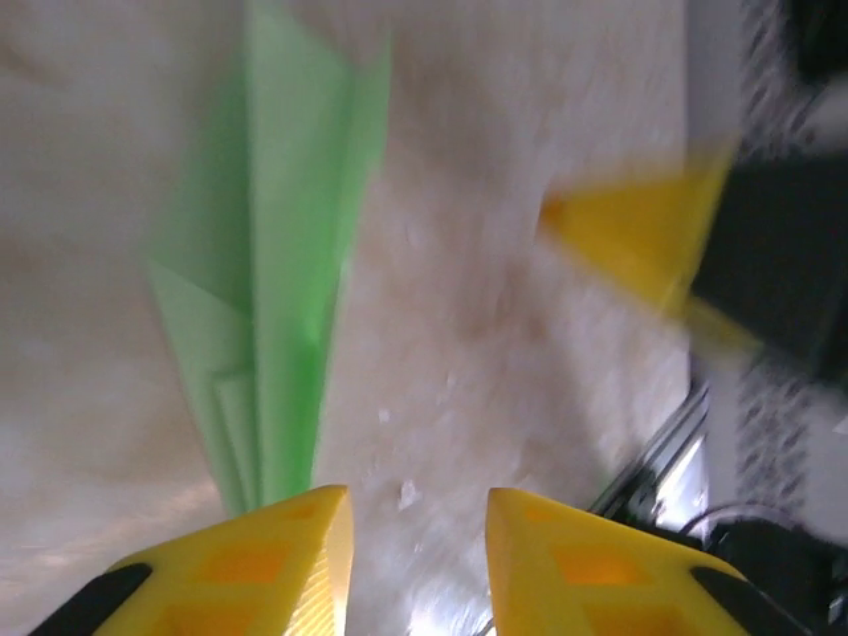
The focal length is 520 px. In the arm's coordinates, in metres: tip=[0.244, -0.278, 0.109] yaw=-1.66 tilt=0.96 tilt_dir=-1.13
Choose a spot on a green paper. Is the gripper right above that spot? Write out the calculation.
Green paper: at (248, 251)
Going straight down, the gripper lands at: (171, 430)
Error right in the picture ≈ 0.025 m
Error up in the picture ≈ 0.055 m
Picture right, in the arm's axes = (cos(yaw), sin(yaw)) = (cos(-1.66), sin(-1.66)) = (-0.089, -0.996)
Picture up, in the arm's axes = (-sin(yaw), cos(yaw)) = (0.996, -0.089)
Move = error right × picture right + error up × picture up = 0.025 × (-0.089, -0.996) + 0.055 × (0.996, -0.089) = (0.053, -0.030) m
New position = tip + move = (0.244, -0.278) + (0.053, -0.030) = (0.297, -0.308) m
Distance to move = √(0.053² + (-0.030)²) = 0.061 m
Lined up (within 0.02 m)? 0.061 ≥ 0.02, so no
